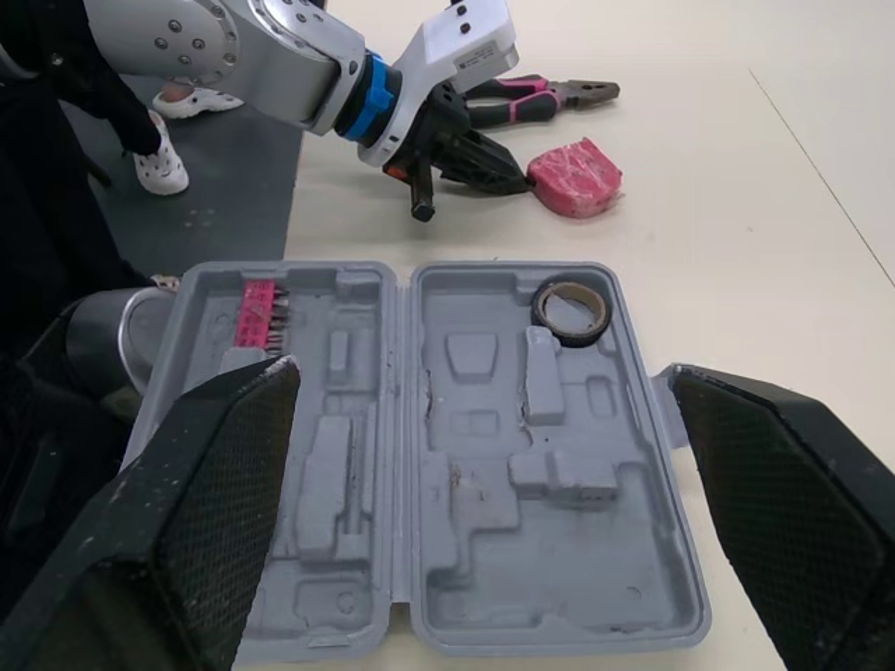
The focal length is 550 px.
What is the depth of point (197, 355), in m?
0.286
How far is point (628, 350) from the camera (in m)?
0.288
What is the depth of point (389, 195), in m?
0.377
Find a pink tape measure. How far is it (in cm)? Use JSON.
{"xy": [576, 178], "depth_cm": 36.5}
